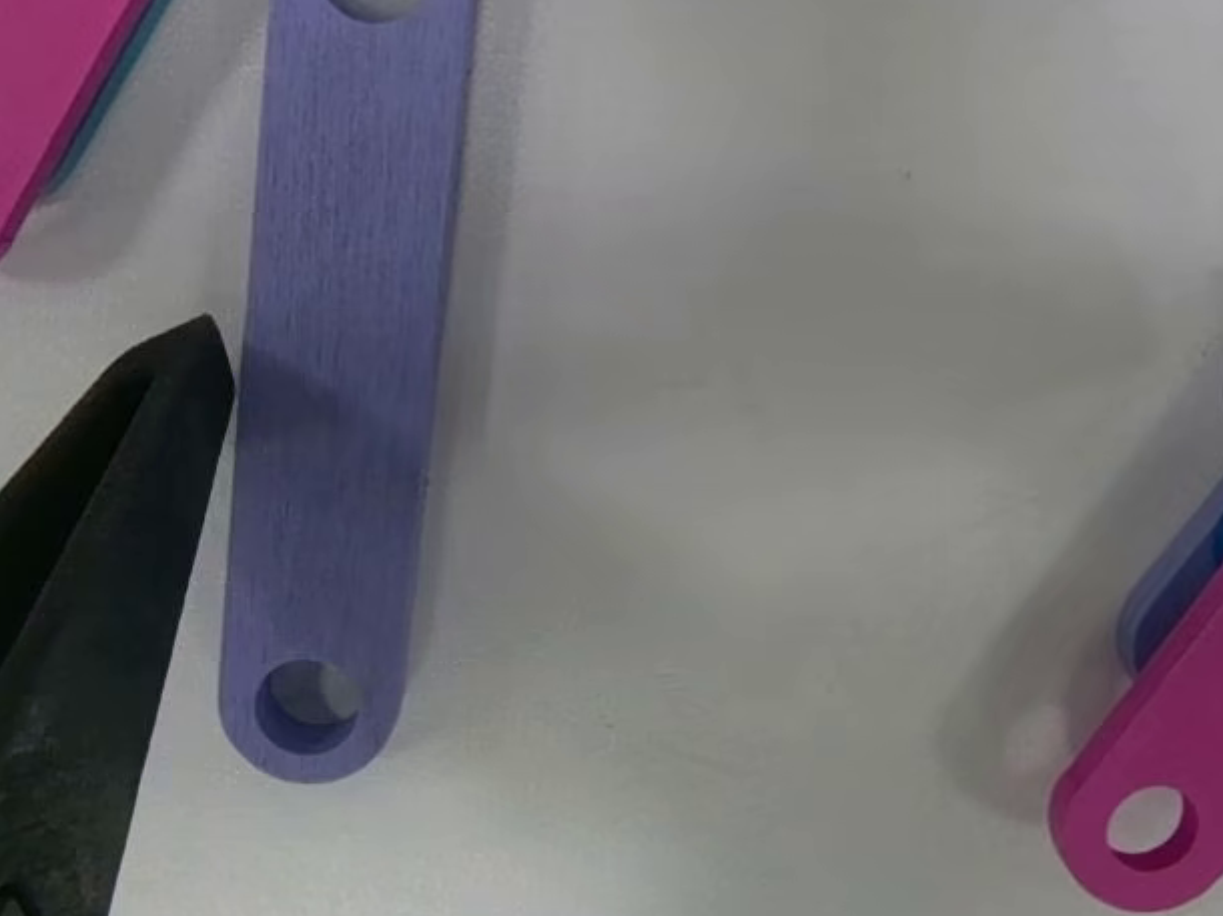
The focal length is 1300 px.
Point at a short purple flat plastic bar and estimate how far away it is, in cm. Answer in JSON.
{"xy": [349, 319], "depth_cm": 12.2}
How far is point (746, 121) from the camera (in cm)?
12.9
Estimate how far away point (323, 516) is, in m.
0.125
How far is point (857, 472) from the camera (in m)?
0.137
